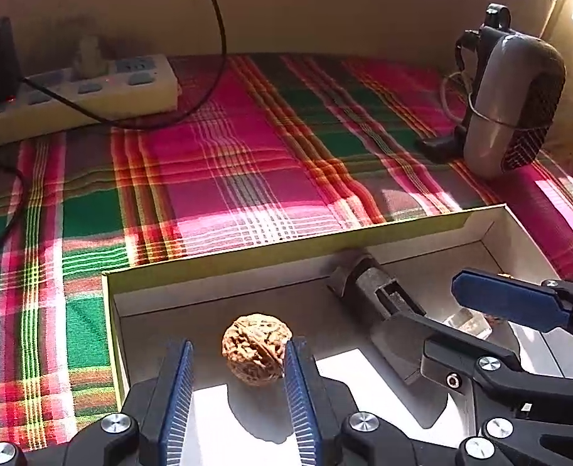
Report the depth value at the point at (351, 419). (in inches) 3.1 in
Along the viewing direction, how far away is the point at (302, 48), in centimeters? 44.0 cm
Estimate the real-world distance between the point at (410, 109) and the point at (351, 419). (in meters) 0.373 m
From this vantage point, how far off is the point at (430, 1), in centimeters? 44.1 cm
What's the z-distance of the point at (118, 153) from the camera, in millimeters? 251 mm
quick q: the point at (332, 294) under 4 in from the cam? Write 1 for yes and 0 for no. 0
